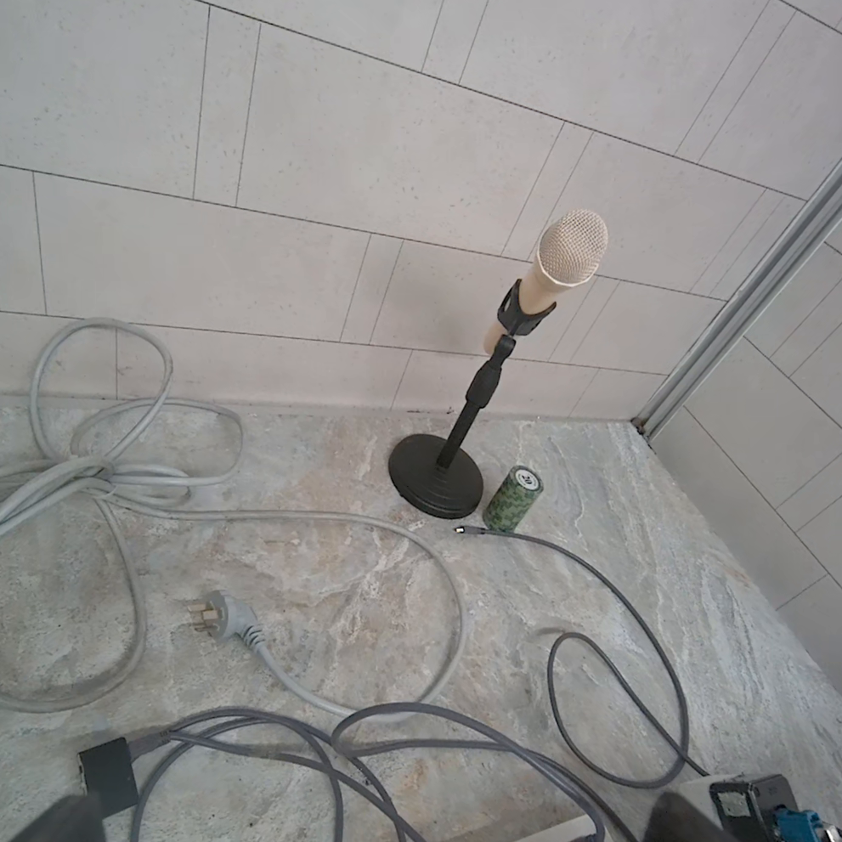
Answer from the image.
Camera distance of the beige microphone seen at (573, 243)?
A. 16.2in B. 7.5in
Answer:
A. 16.2in
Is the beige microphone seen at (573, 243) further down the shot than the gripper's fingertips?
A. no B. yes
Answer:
A. no
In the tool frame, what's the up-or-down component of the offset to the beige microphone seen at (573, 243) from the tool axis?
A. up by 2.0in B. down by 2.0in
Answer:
A. up by 2.0in
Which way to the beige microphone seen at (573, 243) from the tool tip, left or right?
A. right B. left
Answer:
A. right
